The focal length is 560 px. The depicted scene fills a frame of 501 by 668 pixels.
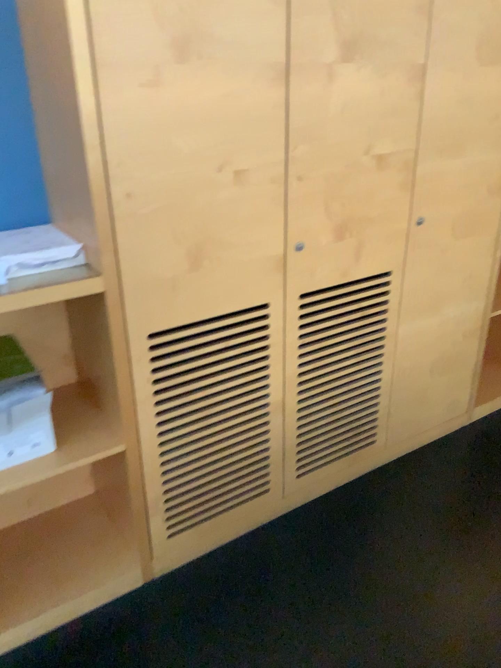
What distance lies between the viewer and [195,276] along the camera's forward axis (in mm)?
1574

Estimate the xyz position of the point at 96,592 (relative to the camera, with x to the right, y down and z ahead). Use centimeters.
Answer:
(-48, 83, 175)

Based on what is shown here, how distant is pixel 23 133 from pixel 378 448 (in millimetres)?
1762

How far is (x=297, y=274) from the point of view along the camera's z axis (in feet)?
5.82

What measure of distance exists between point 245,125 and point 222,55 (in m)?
0.18

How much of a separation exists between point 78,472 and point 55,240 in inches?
38.4

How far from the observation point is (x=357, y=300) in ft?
6.45

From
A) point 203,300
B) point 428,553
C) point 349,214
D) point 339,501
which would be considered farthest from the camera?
point 339,501

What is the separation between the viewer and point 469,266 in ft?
7.34

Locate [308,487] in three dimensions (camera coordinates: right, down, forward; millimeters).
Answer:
(228, 629, 2174)

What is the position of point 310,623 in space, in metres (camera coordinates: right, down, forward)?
(0.19, 0.90, 1.69)

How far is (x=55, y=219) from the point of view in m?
1.72

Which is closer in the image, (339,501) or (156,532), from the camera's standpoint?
(156,532)

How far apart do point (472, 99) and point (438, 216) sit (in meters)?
0.40

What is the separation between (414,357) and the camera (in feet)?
7.43

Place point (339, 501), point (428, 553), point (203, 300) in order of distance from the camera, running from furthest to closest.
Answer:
point (339, 501)
point (428, 553)
point (203, 300)

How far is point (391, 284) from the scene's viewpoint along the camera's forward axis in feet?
6.66

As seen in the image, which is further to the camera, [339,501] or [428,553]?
[339,501]

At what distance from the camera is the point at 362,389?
216 cm

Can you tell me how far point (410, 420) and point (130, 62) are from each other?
1789 millimetres

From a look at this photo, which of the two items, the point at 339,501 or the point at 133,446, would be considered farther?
the point at 339,501

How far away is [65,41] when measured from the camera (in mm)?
1302

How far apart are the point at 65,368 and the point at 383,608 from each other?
51.0 inches
